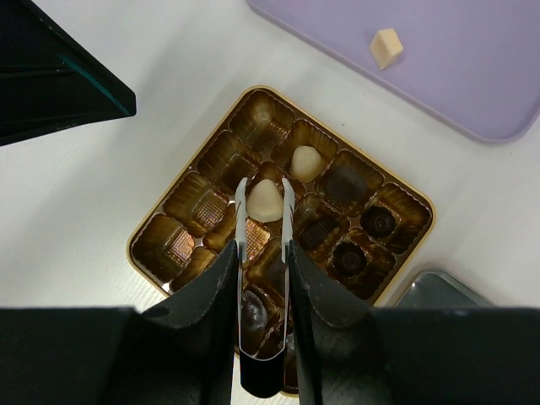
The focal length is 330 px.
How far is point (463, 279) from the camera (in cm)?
28.7
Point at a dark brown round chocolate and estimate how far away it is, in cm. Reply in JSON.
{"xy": [346, 186], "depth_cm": 26.1}
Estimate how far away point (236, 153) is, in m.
0.289
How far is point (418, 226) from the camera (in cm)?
24.7
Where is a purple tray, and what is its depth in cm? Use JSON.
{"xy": [467, 67], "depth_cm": 30.6}
